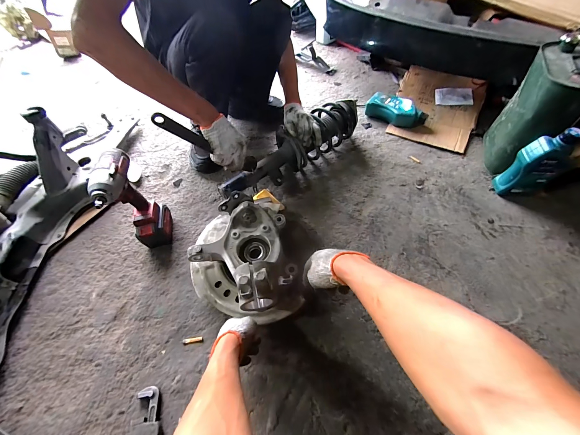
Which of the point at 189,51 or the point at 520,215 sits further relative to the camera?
the point at 520,215

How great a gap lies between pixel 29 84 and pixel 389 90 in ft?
5.52

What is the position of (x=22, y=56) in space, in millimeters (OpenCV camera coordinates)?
(-1408, -850, 1352)

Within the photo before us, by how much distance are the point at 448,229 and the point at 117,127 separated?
122.4cm

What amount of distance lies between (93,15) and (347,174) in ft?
2.38

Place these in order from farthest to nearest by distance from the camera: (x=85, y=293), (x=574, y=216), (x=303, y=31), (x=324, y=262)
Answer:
(x=303, y=31) → (x=574, y=216) → (x=85, y=293) → (x=324, y=262)

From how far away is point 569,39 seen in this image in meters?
0.69

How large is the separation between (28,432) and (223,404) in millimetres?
587

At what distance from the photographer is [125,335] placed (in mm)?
635

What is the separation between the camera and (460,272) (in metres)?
0.68

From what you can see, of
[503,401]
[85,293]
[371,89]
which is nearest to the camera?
[503,401]

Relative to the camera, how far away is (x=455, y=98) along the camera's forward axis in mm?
1045

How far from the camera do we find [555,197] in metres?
0.79

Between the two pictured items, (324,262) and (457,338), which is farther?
(324,262)

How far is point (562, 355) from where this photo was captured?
1.852 ft

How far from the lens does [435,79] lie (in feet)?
3.62

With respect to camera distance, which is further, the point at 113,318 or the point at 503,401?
the point at 113,318

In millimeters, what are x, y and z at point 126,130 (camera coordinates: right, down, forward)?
(-641, -343, 1010)

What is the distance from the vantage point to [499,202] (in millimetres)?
804

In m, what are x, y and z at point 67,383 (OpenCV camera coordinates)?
(-0.501, 0.376, 0.579)

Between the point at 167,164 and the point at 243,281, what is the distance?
2.280 ft

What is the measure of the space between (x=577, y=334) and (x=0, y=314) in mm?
1380

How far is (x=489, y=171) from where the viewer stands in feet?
2.82
